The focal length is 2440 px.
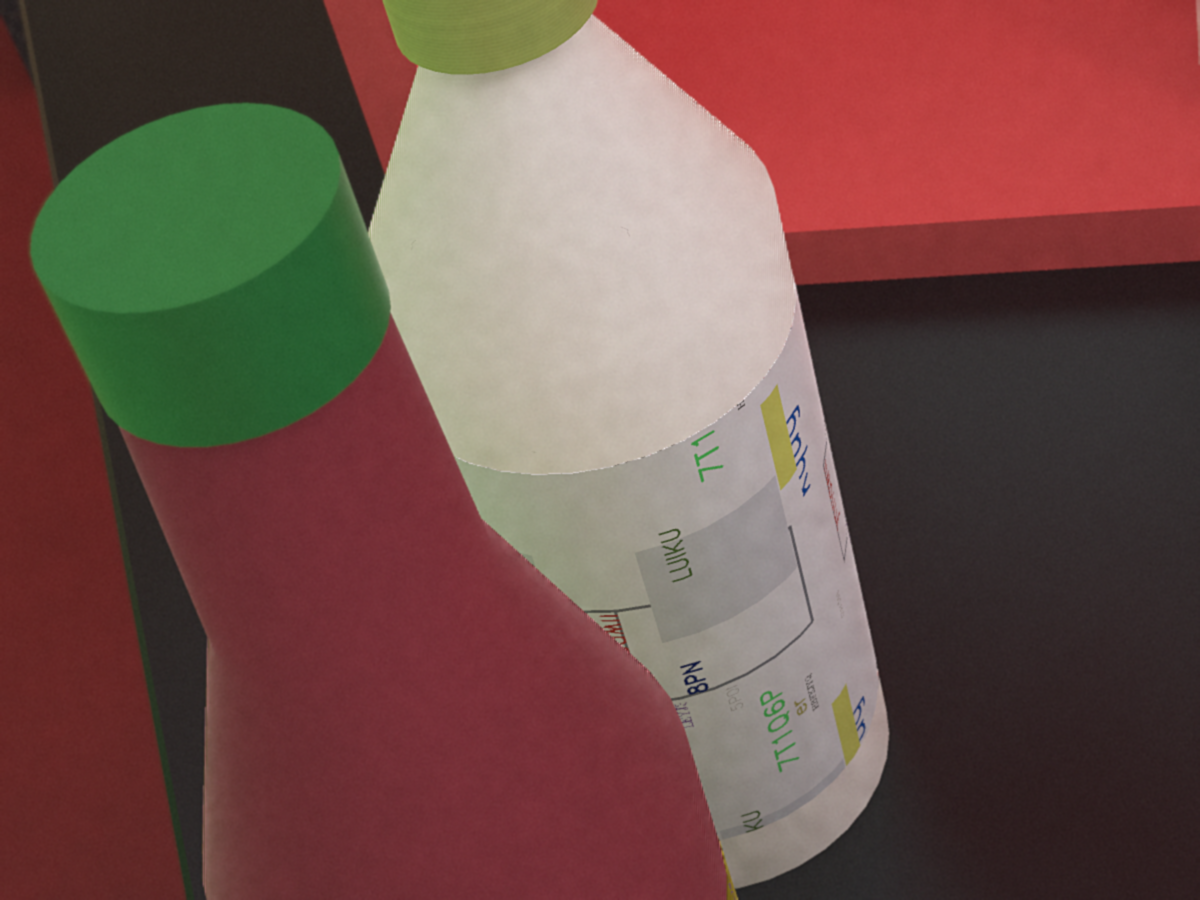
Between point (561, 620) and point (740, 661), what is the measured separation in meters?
0.134

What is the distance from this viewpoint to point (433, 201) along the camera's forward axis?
0.353 meters

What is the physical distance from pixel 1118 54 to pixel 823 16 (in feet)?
0.248

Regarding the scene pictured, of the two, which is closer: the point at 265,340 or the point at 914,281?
the point at 265,340

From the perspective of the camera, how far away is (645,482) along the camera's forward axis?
369 mm

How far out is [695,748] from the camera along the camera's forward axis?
0.412 metres

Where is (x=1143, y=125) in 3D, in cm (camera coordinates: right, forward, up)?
(12.1, 54.2, 7.2)

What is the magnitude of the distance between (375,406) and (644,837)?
0.220ft

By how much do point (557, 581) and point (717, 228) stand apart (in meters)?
0.065

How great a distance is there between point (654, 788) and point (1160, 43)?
33.8 centimetres

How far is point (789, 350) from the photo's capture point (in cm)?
37.9

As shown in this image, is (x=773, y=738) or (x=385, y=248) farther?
(x=773, y=738)

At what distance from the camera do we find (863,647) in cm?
43.3

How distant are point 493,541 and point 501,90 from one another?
0.099m

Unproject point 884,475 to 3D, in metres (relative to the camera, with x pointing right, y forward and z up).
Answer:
(0.059, 0.505, -0.005)

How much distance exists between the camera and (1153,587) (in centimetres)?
46.9

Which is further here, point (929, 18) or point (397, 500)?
point (929, 18)

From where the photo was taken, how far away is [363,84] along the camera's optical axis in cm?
53.1

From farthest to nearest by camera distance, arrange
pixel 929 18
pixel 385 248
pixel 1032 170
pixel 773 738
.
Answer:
1. pixel 929 18
2. pixel 1032 170
3. pixel 773 738
4. pixel 385 248

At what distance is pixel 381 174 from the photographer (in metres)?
0.618

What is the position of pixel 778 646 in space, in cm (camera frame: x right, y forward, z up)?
(3.0, 40.4, -3.3)

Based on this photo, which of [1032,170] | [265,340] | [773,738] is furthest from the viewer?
[1032,170]

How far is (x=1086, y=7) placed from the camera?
578 millimetres
